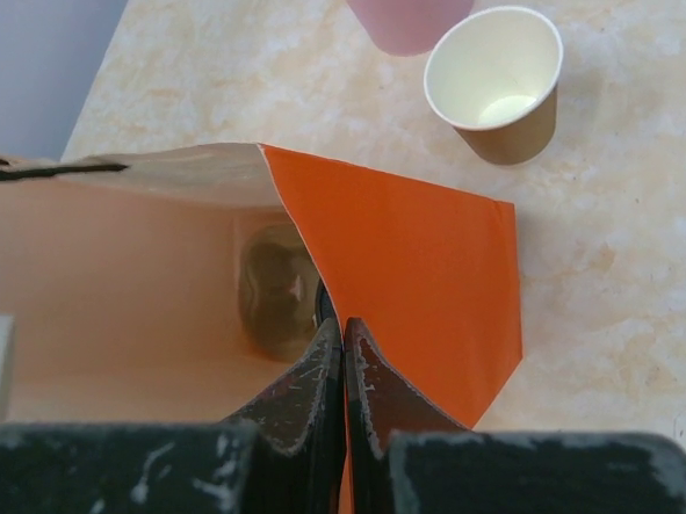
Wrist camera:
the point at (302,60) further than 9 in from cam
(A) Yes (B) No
(A)
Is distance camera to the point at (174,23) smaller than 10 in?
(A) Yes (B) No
(B)
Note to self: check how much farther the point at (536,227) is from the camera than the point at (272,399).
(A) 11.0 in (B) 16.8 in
(A)
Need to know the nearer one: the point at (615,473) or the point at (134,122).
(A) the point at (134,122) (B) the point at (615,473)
(B)
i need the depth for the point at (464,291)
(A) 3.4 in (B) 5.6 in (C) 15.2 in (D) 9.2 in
(D)
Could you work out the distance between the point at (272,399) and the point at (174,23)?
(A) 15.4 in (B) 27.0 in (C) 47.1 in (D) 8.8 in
(B)
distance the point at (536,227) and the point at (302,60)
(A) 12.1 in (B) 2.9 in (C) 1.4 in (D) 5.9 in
(A)
